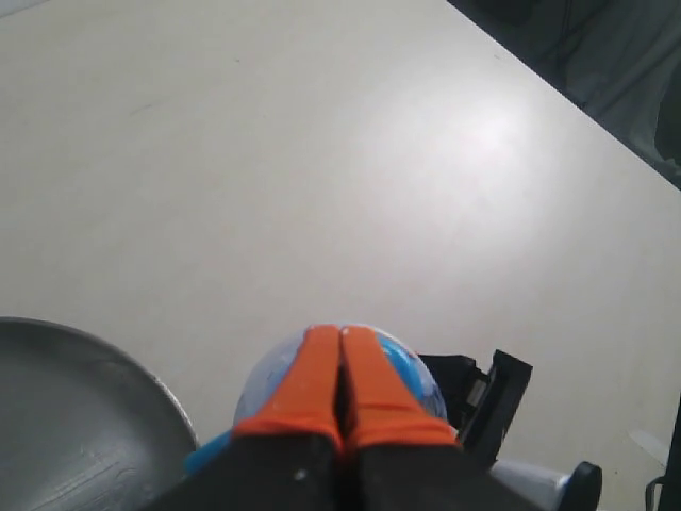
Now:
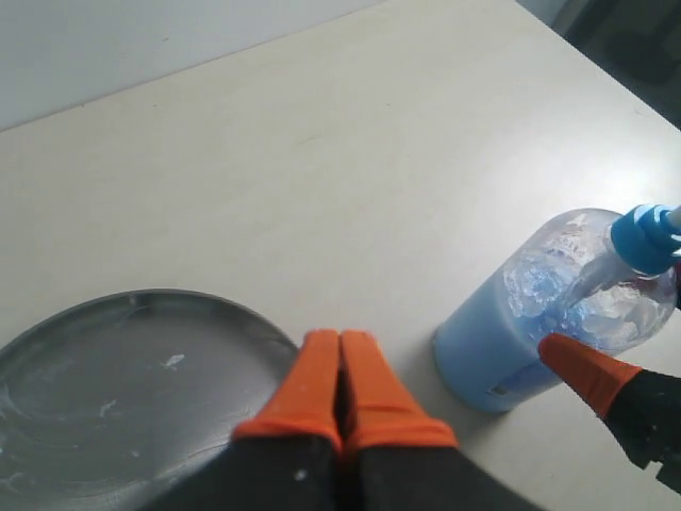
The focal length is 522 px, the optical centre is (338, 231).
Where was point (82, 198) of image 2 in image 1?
out of view
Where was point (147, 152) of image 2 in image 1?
out of view
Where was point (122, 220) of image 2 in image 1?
out of view
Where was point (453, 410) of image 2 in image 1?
hidden
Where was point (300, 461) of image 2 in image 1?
on the gripper
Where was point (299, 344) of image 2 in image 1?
[147, 360]
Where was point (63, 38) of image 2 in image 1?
out of view
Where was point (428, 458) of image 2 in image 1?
on the gripper
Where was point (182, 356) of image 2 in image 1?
out of view
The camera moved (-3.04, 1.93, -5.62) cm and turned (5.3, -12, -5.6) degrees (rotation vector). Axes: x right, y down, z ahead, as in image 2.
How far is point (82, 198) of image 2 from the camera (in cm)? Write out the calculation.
Match in image 1: out of view, so can't triangulate
Depth by eye ~ 43.8 cm
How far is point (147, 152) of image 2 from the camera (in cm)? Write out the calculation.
Match in image 1: out of view, so can't triangulate
Depth by eye ~ 47.9 cm
